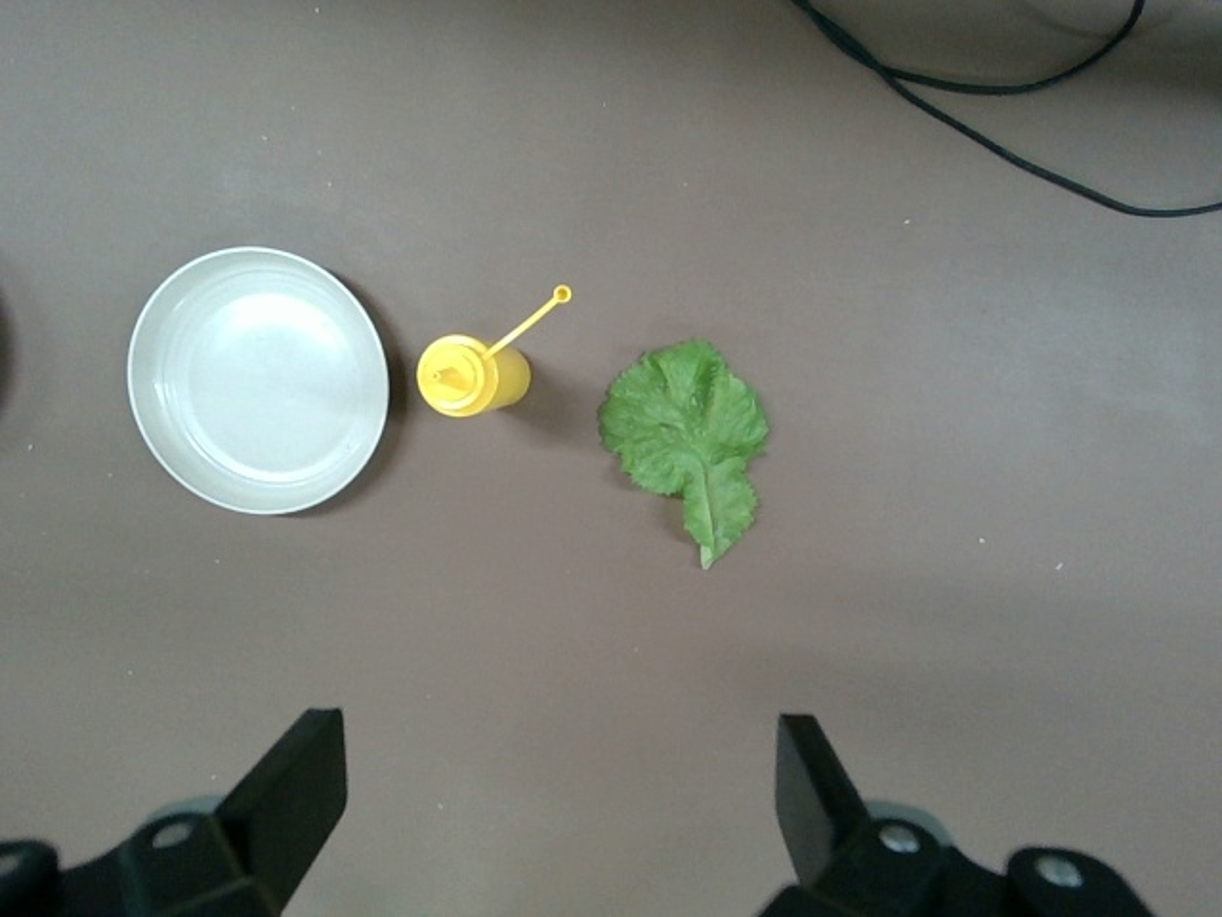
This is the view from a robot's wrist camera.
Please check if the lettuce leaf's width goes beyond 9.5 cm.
Yes.

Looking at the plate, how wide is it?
Approx. 20.0 cm.

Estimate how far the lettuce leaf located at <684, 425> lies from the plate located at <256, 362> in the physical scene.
Approx. 33.1 cm.

